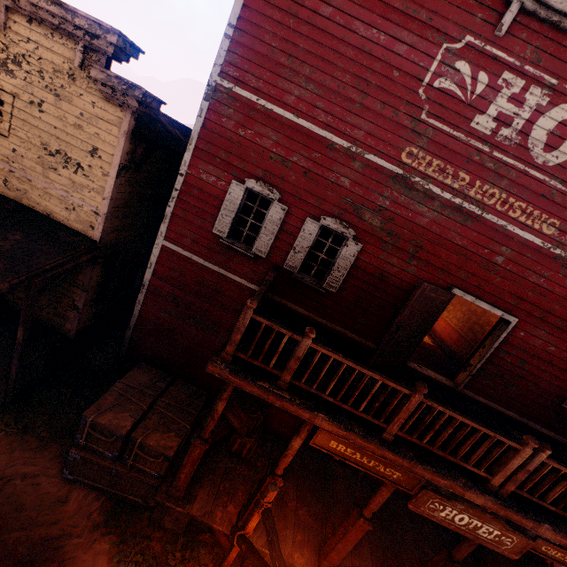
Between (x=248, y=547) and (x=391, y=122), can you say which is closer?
(x=248, y=547)

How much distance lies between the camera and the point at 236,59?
614 centimetres

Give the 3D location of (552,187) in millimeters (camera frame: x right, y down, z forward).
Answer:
(5746, -2054, 6059)

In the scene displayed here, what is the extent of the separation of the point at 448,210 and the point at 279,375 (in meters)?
5.28

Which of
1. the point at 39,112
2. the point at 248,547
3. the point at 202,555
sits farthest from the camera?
the point at 39,112

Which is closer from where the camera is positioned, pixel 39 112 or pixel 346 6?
pixel 346 6

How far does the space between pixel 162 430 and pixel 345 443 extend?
4.19 metres

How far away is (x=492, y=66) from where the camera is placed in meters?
5.63

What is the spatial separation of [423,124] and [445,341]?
788 centimetres

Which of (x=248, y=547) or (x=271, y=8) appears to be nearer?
(x=248, y=547)

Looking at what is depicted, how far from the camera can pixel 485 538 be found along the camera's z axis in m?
4.75

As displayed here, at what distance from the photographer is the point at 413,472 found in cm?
455

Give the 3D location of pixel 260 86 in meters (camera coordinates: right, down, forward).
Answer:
(-0.50, -4.32, 6.21)

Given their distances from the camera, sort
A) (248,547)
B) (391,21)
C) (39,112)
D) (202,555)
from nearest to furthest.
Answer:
1. (248,547)
2. (391,21)
3. (202,555)
4. (39,112)

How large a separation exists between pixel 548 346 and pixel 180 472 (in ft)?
29.7

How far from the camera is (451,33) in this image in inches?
219

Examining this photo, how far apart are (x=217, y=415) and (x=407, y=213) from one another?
5949 mm

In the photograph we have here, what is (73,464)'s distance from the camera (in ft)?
20.4

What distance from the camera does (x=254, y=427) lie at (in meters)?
7.64

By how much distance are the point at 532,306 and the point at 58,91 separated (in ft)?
40.4

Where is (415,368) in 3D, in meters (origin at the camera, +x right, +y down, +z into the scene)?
(3.53, 2.28, 7.57)

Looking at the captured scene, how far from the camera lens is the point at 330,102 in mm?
6148

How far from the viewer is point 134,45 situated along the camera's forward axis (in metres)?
6.29
